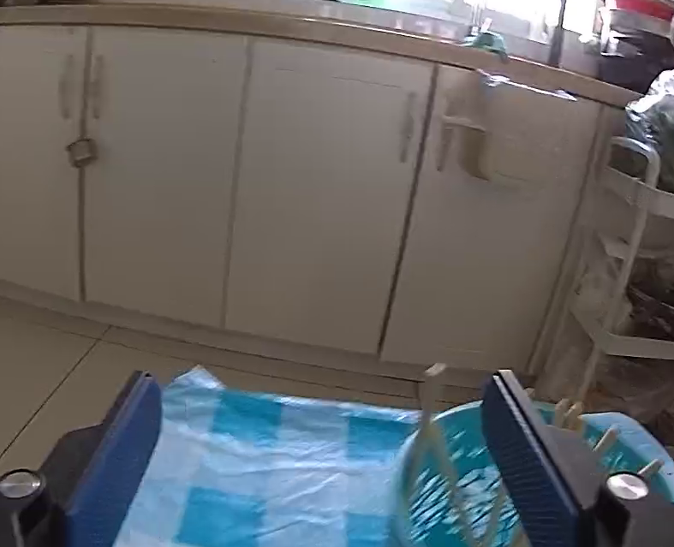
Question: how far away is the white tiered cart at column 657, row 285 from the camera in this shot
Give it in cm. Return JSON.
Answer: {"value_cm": 96.3}

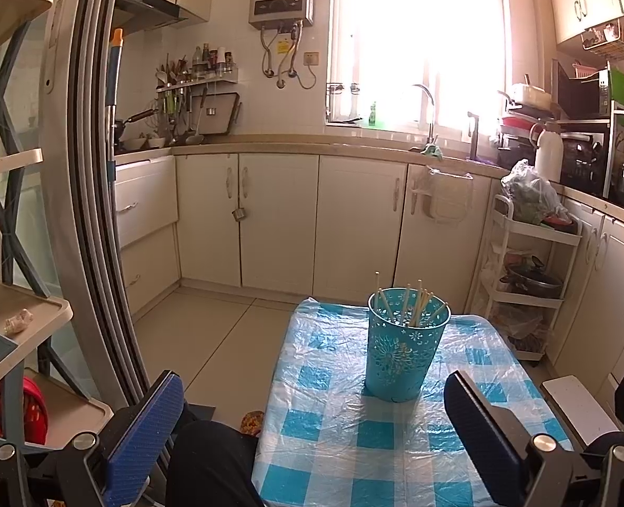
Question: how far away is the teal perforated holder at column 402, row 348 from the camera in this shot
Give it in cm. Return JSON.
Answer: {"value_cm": 43.8}

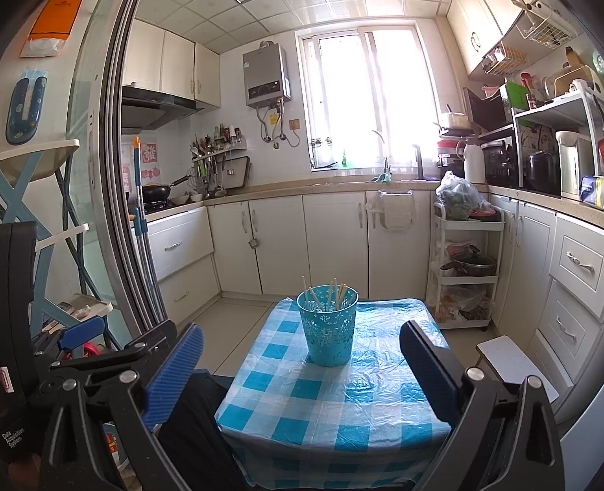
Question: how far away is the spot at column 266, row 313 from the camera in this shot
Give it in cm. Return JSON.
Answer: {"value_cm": 157.5}

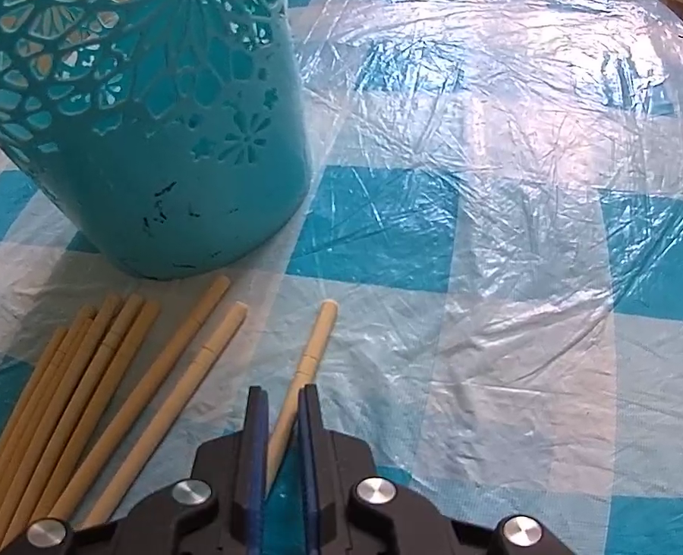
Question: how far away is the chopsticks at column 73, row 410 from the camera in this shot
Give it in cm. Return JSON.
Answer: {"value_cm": 13.3}

